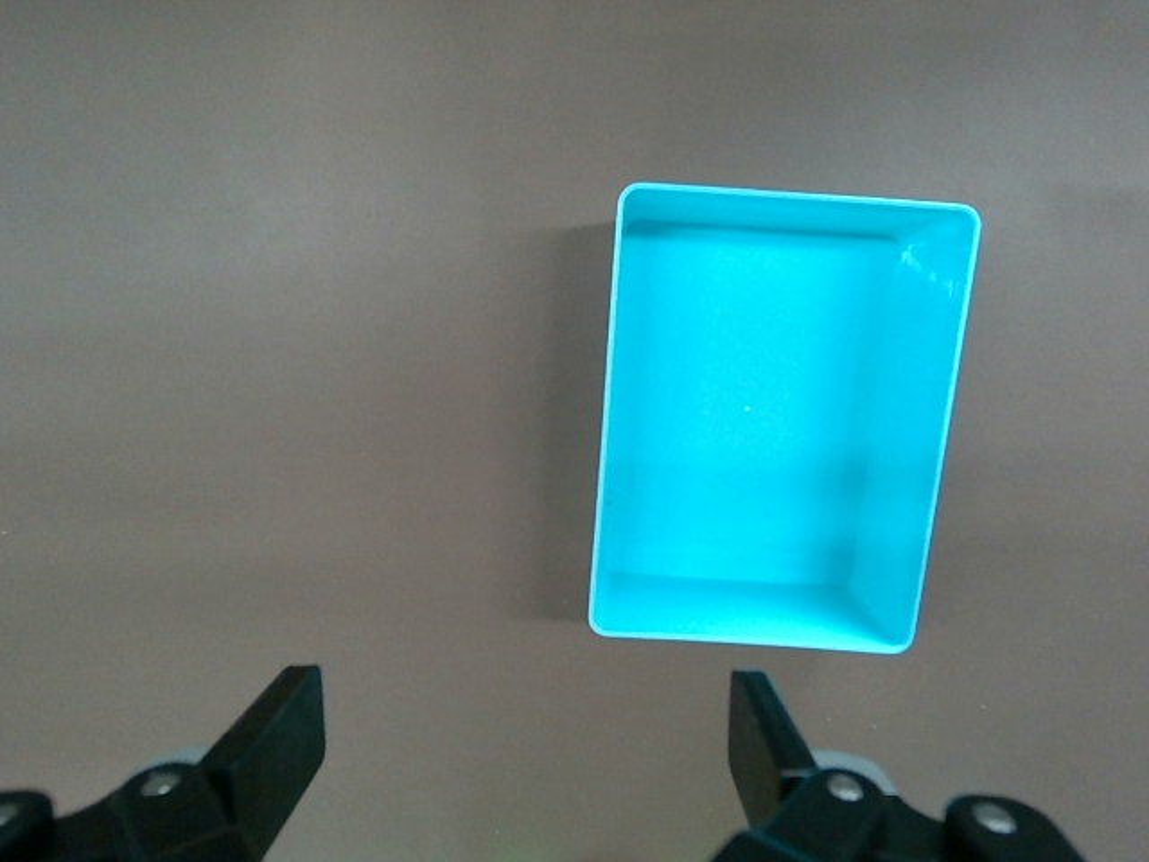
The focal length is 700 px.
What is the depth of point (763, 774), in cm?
12.0
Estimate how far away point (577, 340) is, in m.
0.57
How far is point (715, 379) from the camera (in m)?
0.57
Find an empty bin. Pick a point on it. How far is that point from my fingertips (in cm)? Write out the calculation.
Where the fingertips would meet: at (532, 686), depth ~ 16.4 cm
Empty bin: at (893, 433), depth ~ 54.0 cm
Ahead = object depth - fingertip depth = 54.0 - 16.4 = 37.6 cm
Right of the fingertips ~ 25.6 cm
Down from the fingertips ~ -6.0 cm
Distance = sqrt(ahead**2 + right**2 + down**2) = sqrt(37.6**2 + 25.6**2 + (-6.0)**2) = 45.9 cm
